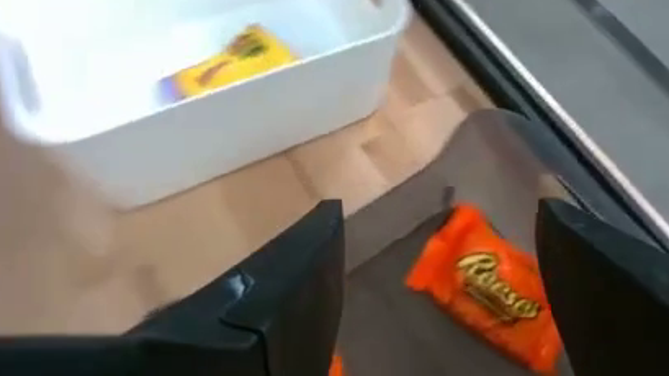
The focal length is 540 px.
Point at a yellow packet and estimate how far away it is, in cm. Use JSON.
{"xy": [255, 53], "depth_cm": 33.8}
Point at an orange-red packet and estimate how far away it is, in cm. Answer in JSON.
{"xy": [475, 272], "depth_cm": 26.9}
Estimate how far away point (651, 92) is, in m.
1.540
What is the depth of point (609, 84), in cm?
153.6
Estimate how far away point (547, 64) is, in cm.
154.5
